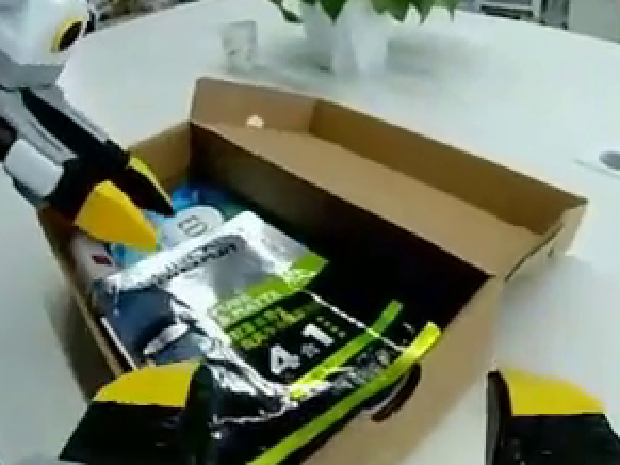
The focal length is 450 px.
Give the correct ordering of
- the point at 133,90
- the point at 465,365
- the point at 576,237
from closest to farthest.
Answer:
the point at 465,365 < the point at 576,237 < the point at 133,90

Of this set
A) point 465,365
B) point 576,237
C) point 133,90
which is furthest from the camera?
point 133,90

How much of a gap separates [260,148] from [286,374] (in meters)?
0.19

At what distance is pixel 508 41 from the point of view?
0.80 m

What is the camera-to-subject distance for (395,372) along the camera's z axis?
189 mm

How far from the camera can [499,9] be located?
272.4 centimetres

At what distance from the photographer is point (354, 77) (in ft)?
2.21

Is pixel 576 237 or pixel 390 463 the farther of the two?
pixel 576 237

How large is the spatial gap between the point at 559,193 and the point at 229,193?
262mm

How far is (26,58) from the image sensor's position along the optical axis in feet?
0.67

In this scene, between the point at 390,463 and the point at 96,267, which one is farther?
the point at 96,267

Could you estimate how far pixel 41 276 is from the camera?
0.36 m

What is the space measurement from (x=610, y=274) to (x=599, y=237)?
4.5 centimetres

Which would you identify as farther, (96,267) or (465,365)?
(96,267)

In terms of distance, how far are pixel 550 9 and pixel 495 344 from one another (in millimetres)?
3325

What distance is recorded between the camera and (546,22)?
2.69 metres

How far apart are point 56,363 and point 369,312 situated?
0.23m

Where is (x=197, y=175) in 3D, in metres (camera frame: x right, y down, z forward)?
(-0.101, -0.048, 0.391)

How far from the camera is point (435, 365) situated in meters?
0.17

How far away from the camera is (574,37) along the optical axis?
0.82 meters

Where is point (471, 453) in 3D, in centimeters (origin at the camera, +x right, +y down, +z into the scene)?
(8.3, 12.3, 21.3)

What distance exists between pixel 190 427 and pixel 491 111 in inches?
21.72

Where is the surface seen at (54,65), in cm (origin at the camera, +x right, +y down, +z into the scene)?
(-16.3, -9.7, 23.6)
